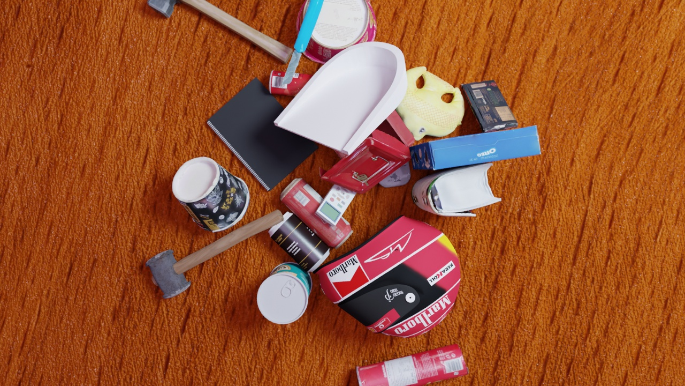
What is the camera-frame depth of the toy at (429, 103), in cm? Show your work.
Edges: (420, 66), (420, 139)
Physical span across the view: about 15.9 cm
Span in the image = 139 - 66 = 73 px
Focal length: about 490 px
Depth = focal length * physical span / span in the image = 490 * 15.9 / 73 = 106.7 cm
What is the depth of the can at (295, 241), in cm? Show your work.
Edges: (279, 222), (321, 264)
Physical span across the view: about 12.8 cm
Span in the image = sqrt((321 - 279)^2 + (264 - 222)^2) = 59 px
Depth = focal length * physical span / span in the image = 490 * 12.8 / 59 = 106.3 cm
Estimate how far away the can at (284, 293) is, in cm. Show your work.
Edges: (284, 262), (284, 324)
Physical span across the view: about 12.9 cm
Span in the image = 324 - 262 = 62 px
Depth = focal length * physical span / span in the image = 490 * 12.9 / 62 = 102.0 cm
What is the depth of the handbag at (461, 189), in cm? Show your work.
Edges: (413, 202), (490, 186)
Physical span across the view: about 15.8 cm
Span in the image = sqrt((490 - 413)^2 + (202 - 186)^2) = 79 px
Depth = focal length * physical span / span in the image = 490 * 15.8 / 79 = 98.0 cm
